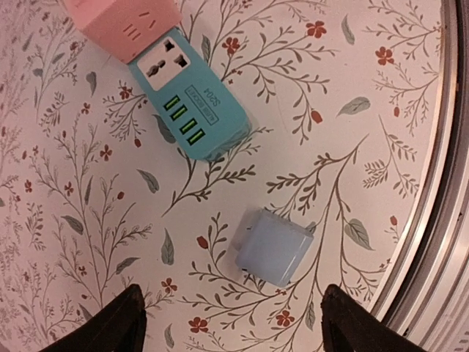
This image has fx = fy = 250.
### Cropping away the upper part of the picture bit by bit, which of the pale blue plug seen at (274,248) or the teal power strip seen at (199,110) is the last to remain?
the pale blue plug

### Assuming the lens faces south, is the pale blue plug seen at (274,248) east or west of the teal power strip seen at (199,110)?
west

